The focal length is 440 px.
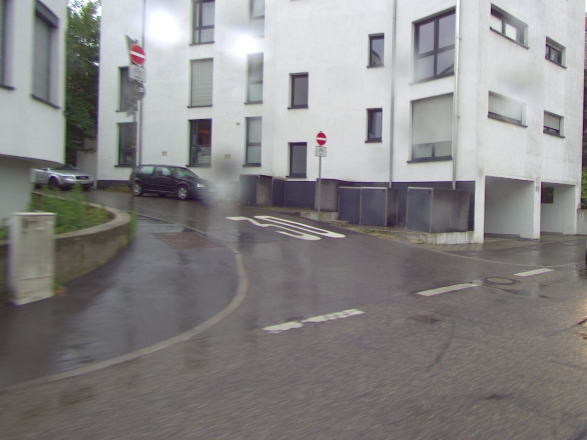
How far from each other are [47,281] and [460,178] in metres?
11.9

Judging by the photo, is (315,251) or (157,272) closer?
(157,272)

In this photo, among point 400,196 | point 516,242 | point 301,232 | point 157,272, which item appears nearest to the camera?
point 157,272

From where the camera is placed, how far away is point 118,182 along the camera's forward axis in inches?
927

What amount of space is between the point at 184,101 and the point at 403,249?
49.5 ft

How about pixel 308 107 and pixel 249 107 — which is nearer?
pixel 308 107

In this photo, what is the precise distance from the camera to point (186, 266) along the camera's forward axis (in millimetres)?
7555

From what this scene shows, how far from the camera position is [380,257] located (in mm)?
9448

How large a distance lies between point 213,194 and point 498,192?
11978mm

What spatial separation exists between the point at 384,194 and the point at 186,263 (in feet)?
27.5

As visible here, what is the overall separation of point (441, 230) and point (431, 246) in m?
1.26

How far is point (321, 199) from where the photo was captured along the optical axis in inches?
597

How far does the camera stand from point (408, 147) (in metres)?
15.7

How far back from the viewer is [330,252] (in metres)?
9.56

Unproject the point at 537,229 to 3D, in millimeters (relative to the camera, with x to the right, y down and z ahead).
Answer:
(9287, 386, 15838)

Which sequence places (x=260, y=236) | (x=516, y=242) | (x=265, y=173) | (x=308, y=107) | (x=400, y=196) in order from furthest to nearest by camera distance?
(x=265, y=173) > (x=308, y=107) > (x=400, y=196) > (x=516, y=242) > (x=260, y=236)

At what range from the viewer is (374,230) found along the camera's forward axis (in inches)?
503

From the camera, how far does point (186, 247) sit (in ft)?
28.1

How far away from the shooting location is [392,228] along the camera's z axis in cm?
1296

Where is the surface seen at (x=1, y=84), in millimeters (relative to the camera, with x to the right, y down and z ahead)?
(-4831, -2191, 7706)

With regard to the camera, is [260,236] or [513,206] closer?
[260,236]

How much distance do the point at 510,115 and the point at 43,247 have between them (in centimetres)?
1461

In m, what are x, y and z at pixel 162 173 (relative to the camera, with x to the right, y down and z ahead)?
(-5.71, -2.00, 19.80)
